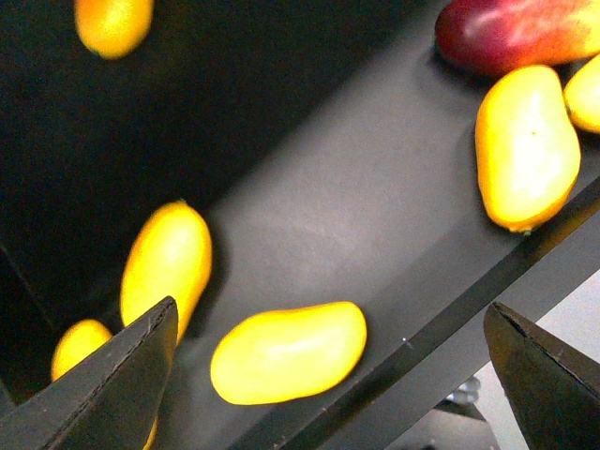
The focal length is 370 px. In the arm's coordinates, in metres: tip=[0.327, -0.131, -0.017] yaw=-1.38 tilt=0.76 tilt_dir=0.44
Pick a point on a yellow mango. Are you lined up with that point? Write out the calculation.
Yellow mango: pixel (289, 352)
Spot straight below the gripper: (362, 311)
Offset right in the image ≈ -0.043 m
Offset up in the image ≈ -0.025 m
Image right, in the arm's axes = (cos(yaw), sin(yaw)) = (cos(-1.38), sin(-1.38)) = (0.190, -0.982)
Image up, in the arm's axes = (-sin(yaw), cos(yaw)) = (0.982, 0.190)
Move = offset right × image right + offset up × image up = -0.043 × (0.190, -0.982) + (-0.025) × (0.982, 0.190) = (-0.033, 0.037) m
New position = tip + move = (0.327, -0.131) + (-0.033, 0.037) = (0.294, -0.094) m
Length of the move = √((-0.033)² + 0.037²) = 0.050 m
Lined up (within 0.02 m)? 0.050 ≥ 0.02, so no
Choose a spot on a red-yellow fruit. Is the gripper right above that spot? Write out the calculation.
Red-yellow fruit: pixel (516, 32)
Spot straight below the gripper: (362, 311)
Offset right in the image ≈ 0.096 m
Offset up in the image ≈ 0.164 m
Image right, in the arm's axes = (cos(yaw), sin(yaw)) = (cos(-1.38), sin(-1.38)) = (0.190, -0.982)
Image up, in the arm's axes = (-sin(yaw), cos(yaw)) = (0.982, 0.190)
Move = offset right × image right + offset up × image up = 0.096 × (0.190, -0.982) + 0.164 × (0.982, 0.190) = (0.179, -0.063) m
New position = tip + move = (0.327, -0.131) + (0.179, -0.063) = (0.506, -0.194) m
Length of the move = √(0.179² + (-0.063)²) = 0.190 m
Lined up (within 0.02 m)? 0.190 ≥ 0.02, so no
